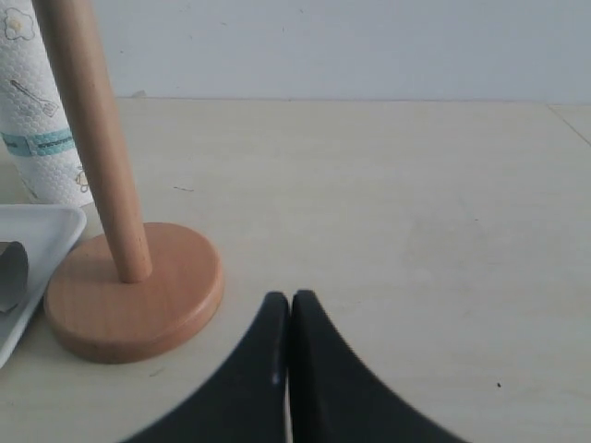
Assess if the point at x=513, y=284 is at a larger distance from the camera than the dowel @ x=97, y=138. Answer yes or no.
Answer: yes
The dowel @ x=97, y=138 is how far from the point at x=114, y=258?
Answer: approximately 100 millimeters
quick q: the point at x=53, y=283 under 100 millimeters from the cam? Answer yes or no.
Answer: no
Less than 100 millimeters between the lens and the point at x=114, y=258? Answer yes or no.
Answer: no
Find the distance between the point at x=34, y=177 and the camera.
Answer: approximately 426 millimeters
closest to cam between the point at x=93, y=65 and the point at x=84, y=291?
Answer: the point at x=93, y=65
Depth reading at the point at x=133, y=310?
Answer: approximately 318 millimeters
